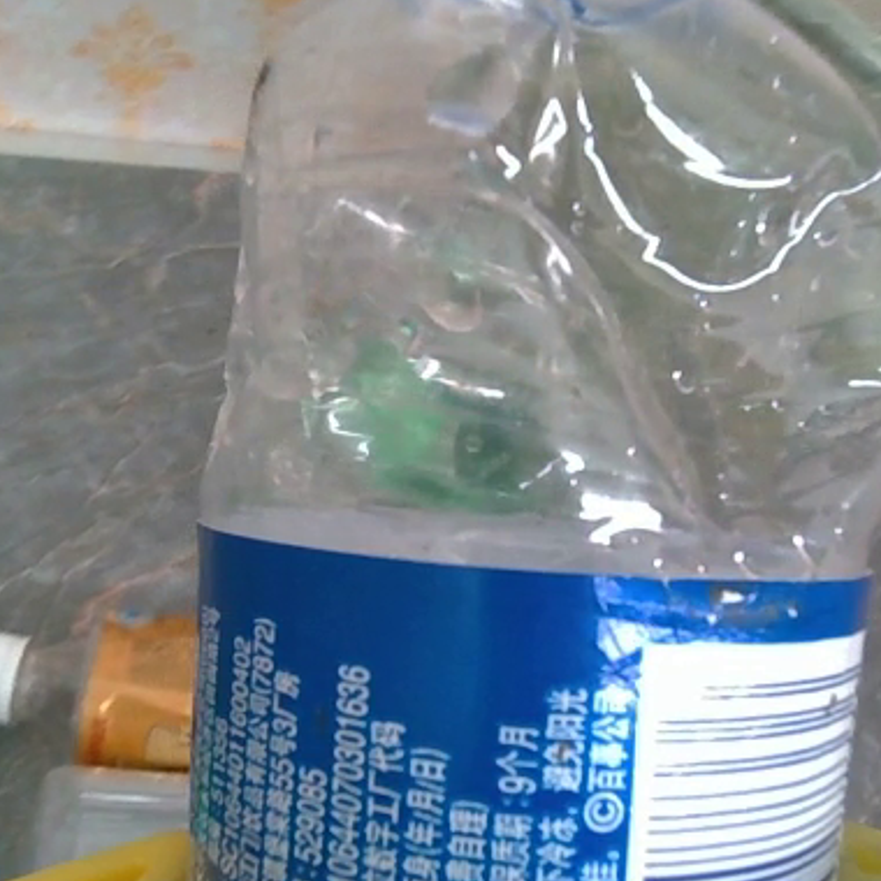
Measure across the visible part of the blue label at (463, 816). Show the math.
Real span ≈ 4.8 cm
Opposite edges: (193, 805), (837, 832)
Span in pixels = √((837 − 193)² + (832 − 805)²) = 645 px
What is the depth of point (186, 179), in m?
0.520
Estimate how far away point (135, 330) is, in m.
0.453
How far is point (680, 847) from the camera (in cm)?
5.9
